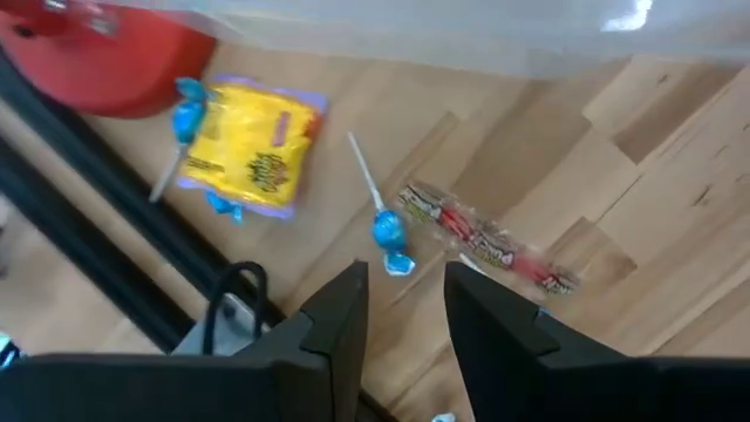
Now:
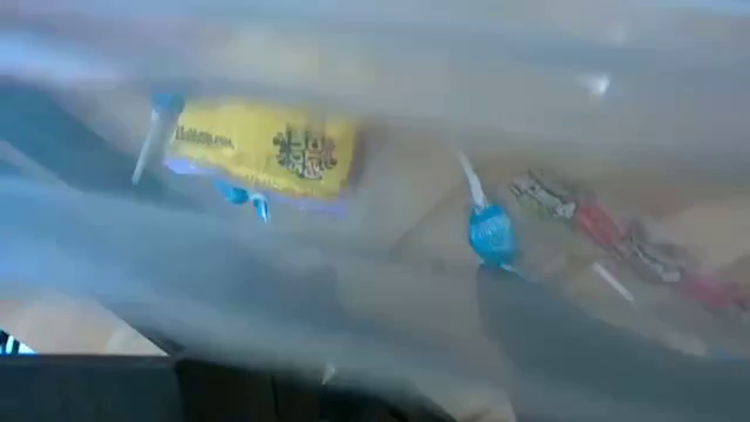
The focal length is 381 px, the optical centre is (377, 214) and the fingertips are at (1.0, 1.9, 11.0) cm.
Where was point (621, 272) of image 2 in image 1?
[478, 258]
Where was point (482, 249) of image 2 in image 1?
[382, 238]
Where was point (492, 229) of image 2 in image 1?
[387, 223]
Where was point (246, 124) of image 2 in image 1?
[231, 154]
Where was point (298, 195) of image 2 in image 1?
[262, 204]
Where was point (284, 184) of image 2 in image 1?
[253, 197]
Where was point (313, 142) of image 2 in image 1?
[274, 166]
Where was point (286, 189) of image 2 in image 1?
[254, 200]
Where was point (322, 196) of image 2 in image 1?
[277, 205]
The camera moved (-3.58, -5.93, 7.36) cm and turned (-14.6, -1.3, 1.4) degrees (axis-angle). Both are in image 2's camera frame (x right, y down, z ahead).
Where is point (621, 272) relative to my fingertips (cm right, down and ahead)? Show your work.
In image 1: (478, 258)
Lens distortion: small
With the camera's turn undone = (478, 258) rotated by (14.6, 1.3, -1.4) degrees = (488, 158)
Shift in x = 488 - 621 = -133 px
Pixels from centre = 488 - 377 = 111 px
Depth = (focal length * move right - pixels from centre * move ahead) / shift = (381 * (-3.58) - 111 * 7.36) / (-133) = (-1363.98 - 816.96) / (-133) = -2180.94 / (-133) = 16.4 cm
Right of the camera = (x - centre x) * depth / focal length = (621 - 377) * 16.4 / 381 = 10.5 cm
Down from the camera = (y - centre y) * depth / focal length = (272 - 214) * 16.4 / 381 = 2.5 cm
Offset = (right, down, depth) - fingertips = (10.5, 2.5, 16.4) - (1.0, 1.9, 11.0) = (9.5, 0.6, 5.4) cm
Between the fingers? no
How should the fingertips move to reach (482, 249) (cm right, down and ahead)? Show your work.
In image 1: (382, 238)
Lens distortion: small
With the camera's turn undone = (382, 238) rotated by (14.6, 1.3, -1.4) degrees = (390, 140)
Shift in y = 140 - 249 = -109 px
Pixels from centre = 140 - 214 = -74 px
Depth = (focal length * move down - pixels from centre * move ahead) / shift = (381 * (-5.93) - (-74) * 7.36) / (-109) = (-2259.33 - (-544.64)) / (-109) = -1714.69 / (-109) = 15.7 cm
Right of the camera = (x - centre x) * depth / focal length = (482 - 377) * 15.7 / 381 = 4.3 cm
Down from the camera = (y - centre y) * depth / focal length = (249 - 214) * 15.7 / 381 = 1.4 cm
Offset = (right, down, depth) - fingertips = (4.3, 1.4, 15.7) - (1.0, 1.9, 11.0) = (3.3, -0.5, 4.7) cm
Between the fingers? no
